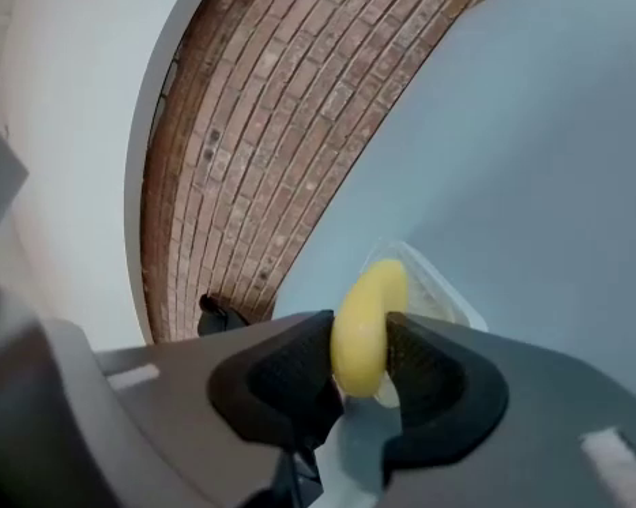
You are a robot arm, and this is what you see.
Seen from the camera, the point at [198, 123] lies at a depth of 0.550 metres.
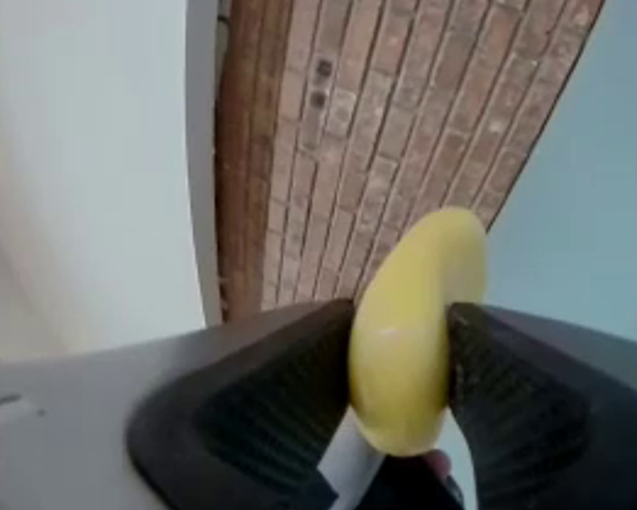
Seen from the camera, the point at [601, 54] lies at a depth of 0.372 metres.
